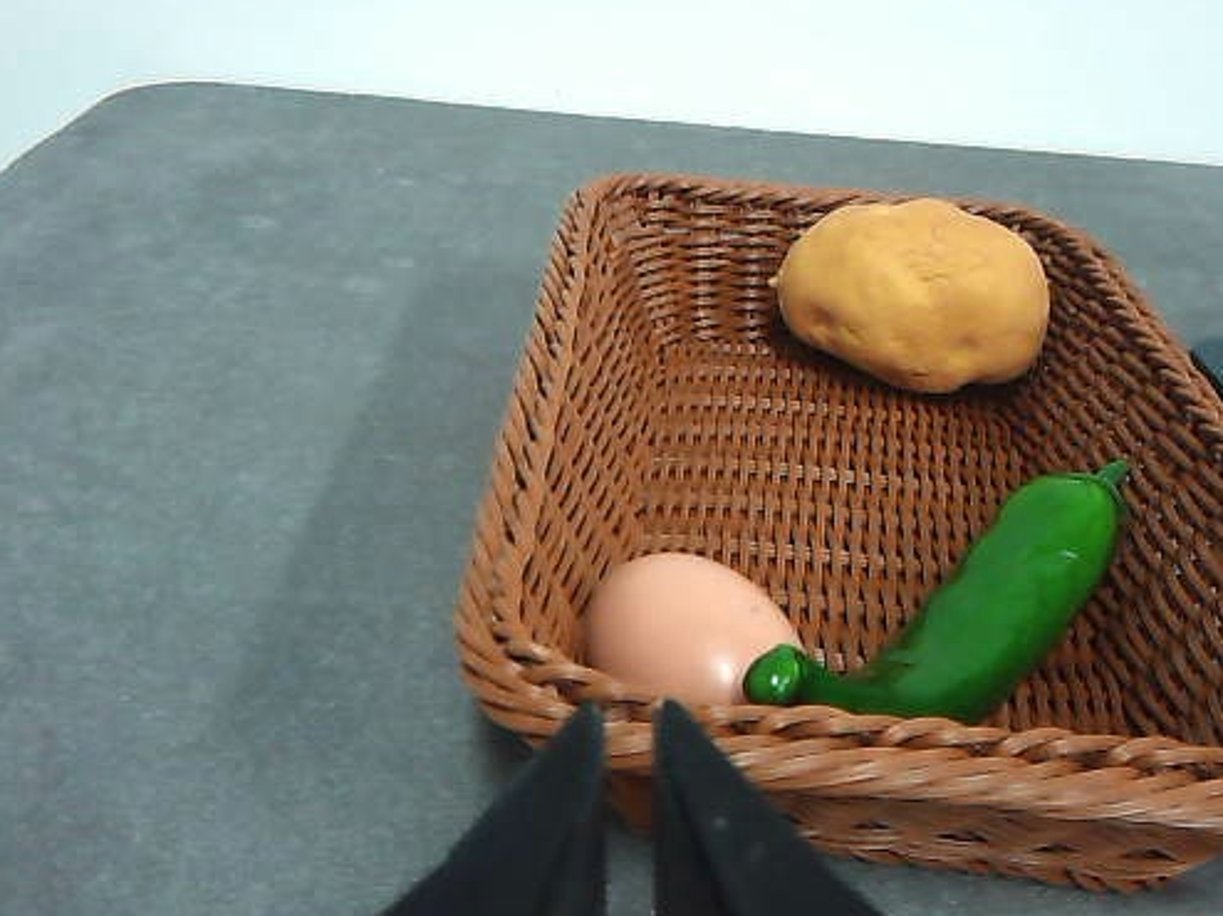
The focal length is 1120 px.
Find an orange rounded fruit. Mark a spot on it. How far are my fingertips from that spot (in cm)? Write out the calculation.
Where the fingertips would meet: pixel (638, 737), depth ≈ 12.3 cm
Orange rounded fruit: pixel (914, 293), depth ≈ 37.4 cm
Ahead = object depth − fingertip depth = 37.4 − 12.3 = 25.1 cm
Right of the fingertips ≈ 9.4 cm
Down from the fingertips ≈ -8.7 cm
Total distance = √(ahead² + right² + down²) = √(25.1² + 9.4² + (-8.7)²) = 28.2 cm
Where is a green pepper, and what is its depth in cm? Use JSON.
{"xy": [984, 600], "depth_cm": 27.5}
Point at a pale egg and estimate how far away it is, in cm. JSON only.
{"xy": [687, 622], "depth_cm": 24.1}
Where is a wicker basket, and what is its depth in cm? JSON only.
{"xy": [565, 441], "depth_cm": 28.9}
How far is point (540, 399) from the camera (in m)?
0.29
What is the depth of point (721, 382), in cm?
41.1
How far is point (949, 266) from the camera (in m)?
0.37
